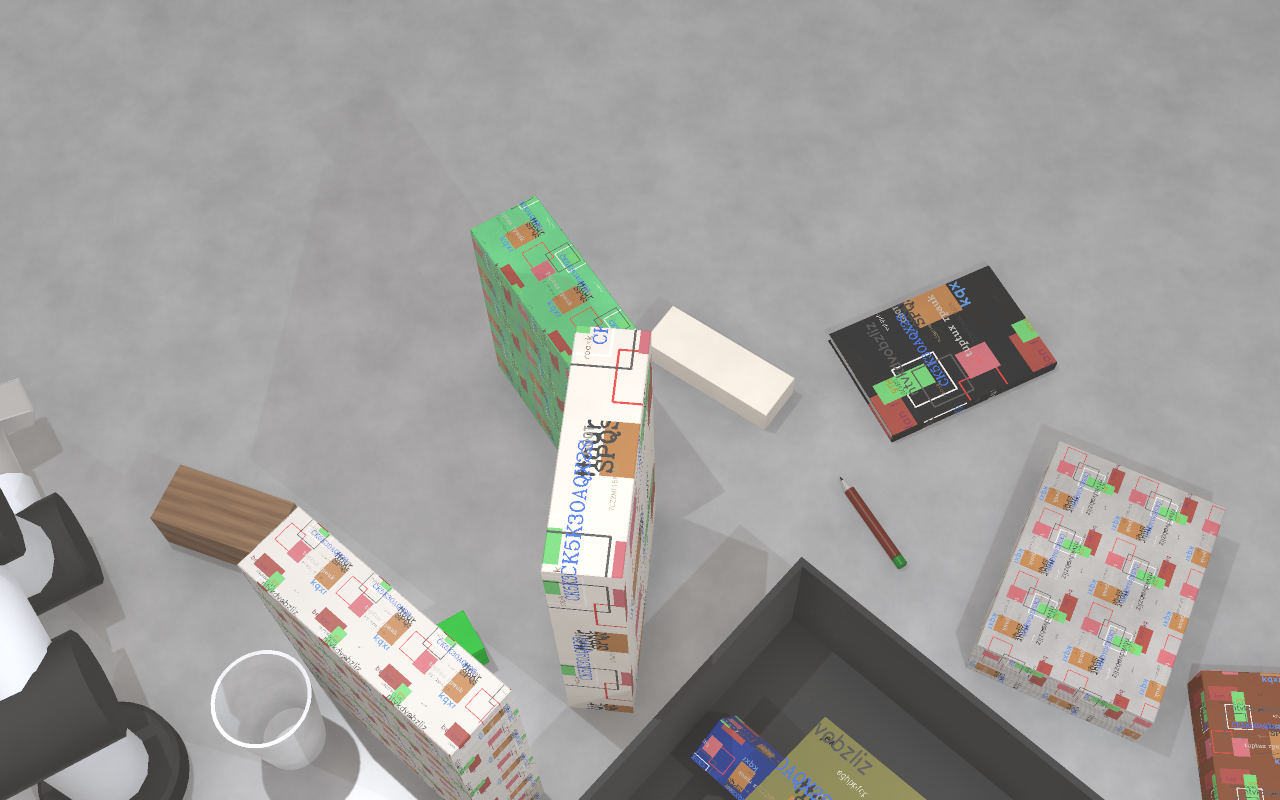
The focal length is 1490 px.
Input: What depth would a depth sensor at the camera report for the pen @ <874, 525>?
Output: 129 cm.
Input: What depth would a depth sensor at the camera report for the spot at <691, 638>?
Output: 126 cm.
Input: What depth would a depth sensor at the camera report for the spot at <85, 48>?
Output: 158 cm.
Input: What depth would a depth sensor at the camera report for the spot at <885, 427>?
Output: 135 cm.
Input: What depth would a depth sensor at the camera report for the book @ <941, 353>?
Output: 137 cm.
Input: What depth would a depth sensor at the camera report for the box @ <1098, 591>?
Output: 121 cm.
